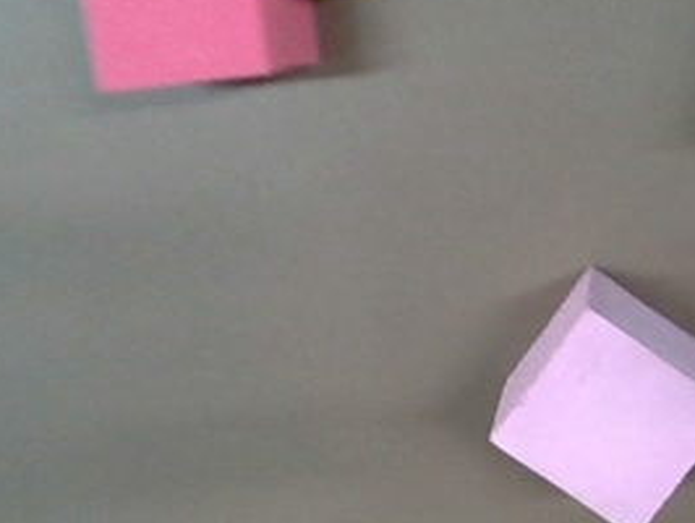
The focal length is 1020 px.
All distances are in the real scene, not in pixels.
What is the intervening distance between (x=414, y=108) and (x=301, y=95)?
0.143 ft

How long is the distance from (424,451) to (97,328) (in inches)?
5.75

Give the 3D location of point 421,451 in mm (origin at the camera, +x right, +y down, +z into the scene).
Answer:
(32, 79, 420)

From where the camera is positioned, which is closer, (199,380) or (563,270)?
(563,270)

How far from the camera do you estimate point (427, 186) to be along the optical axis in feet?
1.289

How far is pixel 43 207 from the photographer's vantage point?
43.4 centimetres

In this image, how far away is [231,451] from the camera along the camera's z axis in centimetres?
44.1

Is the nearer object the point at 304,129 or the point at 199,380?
the point at 304,129

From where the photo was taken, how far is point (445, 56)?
14.94 inches

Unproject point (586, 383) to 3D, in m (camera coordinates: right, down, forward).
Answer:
(0.081, 0.041, 0.334)

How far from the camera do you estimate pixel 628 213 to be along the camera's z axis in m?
0.376

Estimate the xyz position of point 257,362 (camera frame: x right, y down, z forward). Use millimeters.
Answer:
(-36, 42, 428)

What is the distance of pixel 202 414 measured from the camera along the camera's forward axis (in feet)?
1.444

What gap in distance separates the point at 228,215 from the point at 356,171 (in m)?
0.056

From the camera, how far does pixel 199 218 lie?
41.8cm

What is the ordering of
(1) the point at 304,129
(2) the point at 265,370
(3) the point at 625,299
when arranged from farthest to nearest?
(2) the point at 265,370 → (1) the point at 304,129 → (3) the point at 625,299

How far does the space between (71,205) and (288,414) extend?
0.400 ft

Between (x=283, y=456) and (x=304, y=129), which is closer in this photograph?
(x=304, y=129)

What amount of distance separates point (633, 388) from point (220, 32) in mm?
178

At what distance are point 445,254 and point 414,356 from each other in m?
0.045

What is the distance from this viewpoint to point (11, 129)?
429 mm

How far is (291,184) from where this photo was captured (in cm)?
40.6

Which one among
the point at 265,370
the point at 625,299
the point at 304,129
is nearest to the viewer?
the point at 625,299
